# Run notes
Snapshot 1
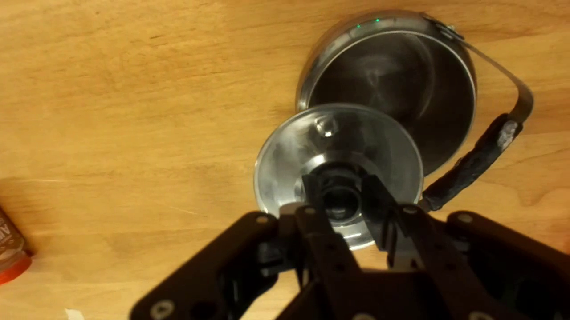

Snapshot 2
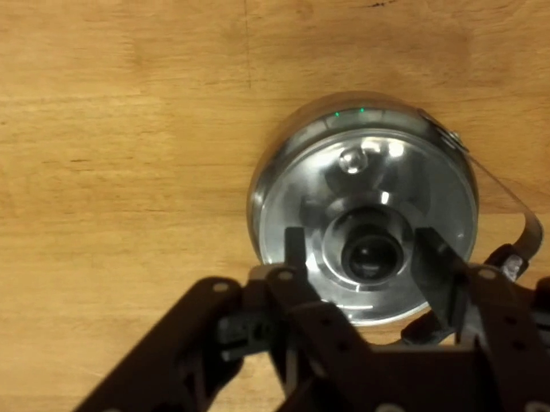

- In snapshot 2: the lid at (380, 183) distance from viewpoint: 17cm
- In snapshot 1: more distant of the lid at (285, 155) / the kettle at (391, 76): the kettle
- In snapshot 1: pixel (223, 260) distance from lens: 10cm
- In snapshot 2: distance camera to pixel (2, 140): 26cm
